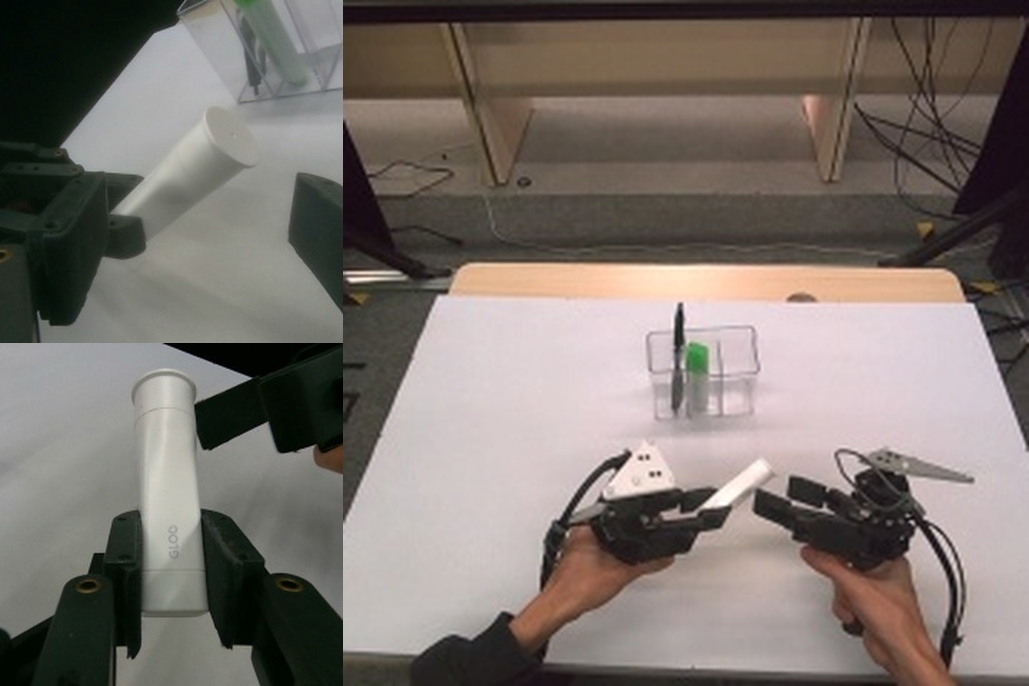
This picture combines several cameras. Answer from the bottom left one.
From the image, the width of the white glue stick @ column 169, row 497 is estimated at 1.7 centimeters.
